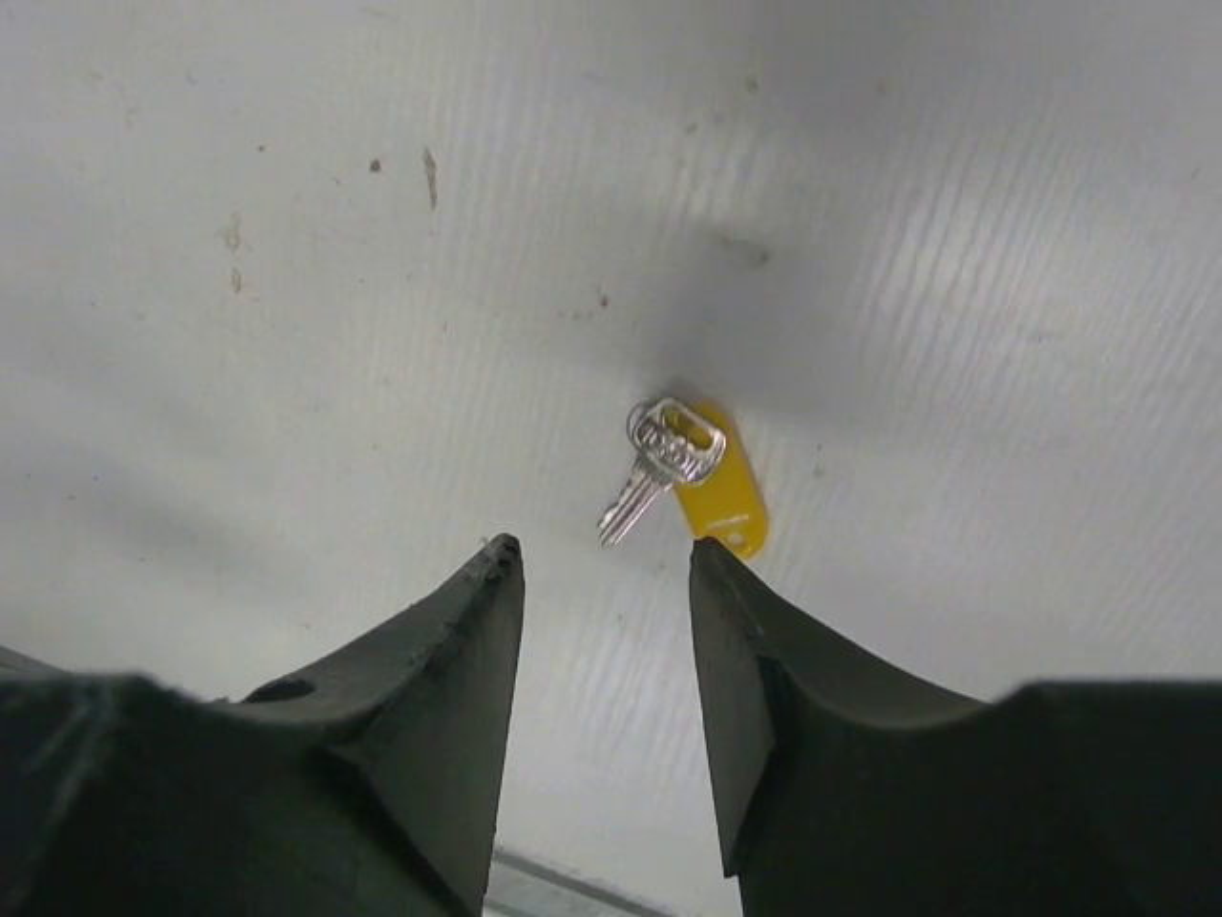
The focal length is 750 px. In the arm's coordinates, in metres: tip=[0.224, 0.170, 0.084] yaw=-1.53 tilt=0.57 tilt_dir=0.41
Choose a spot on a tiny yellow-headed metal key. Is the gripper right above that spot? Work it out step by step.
Tiny yellow-headed metal key: at (722, 507)
Where the gripper would land: (660, 449)
Error right in the picture ≈ 0.018 m
Error up in the picture ≈ -0.016 m
Picture right, in the arm's axes = (cos(yaw), sin(yaw)) = (cos(-1.53), sin(-1.53)) = (0.041, -0.999)
Picture up, in the arm's axes = (-sin(yaw), cos(yaw)) = (0.999, 0.041)
Move = error right × picture right + error up × picture up = 0.018 × (0.041, -0.999) + (-0.016) × (0.999, 0.041) = (-0.015, -0.019) m
Goal = tip + move = (0.224, 0.170) + (-0.015, -0.019) = (0.209, 0.151) m
Length of the move = √((-0.015)² + (-0.019)²) = 0.024 m
Lined up (within 0.02 m)? 0.024 ≥ 0.02, so no
